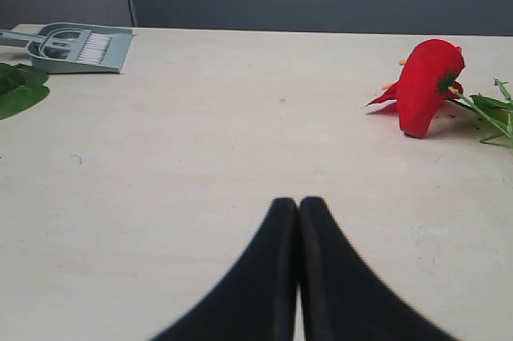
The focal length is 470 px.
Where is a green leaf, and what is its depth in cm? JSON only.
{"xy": [12, 90], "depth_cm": 50.6}
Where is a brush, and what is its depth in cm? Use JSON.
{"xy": [79, 48], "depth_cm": 58.6}
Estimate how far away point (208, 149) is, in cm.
43.3
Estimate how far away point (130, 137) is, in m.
0.448
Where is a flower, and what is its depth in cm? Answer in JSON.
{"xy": [427, 83], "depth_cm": 42.2}
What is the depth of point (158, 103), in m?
0.501
